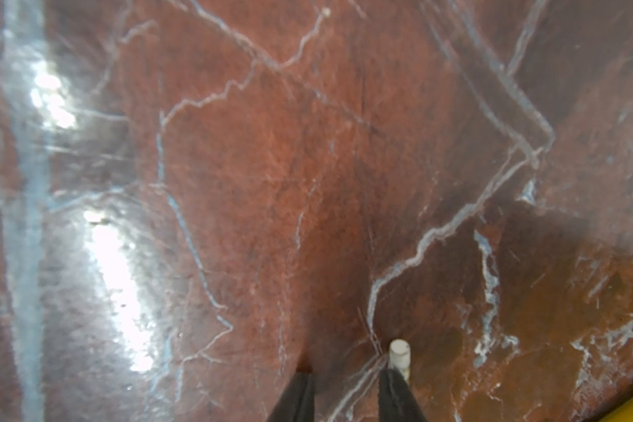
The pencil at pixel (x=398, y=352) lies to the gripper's right.
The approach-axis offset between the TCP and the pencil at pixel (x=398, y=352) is 0.7 cm.
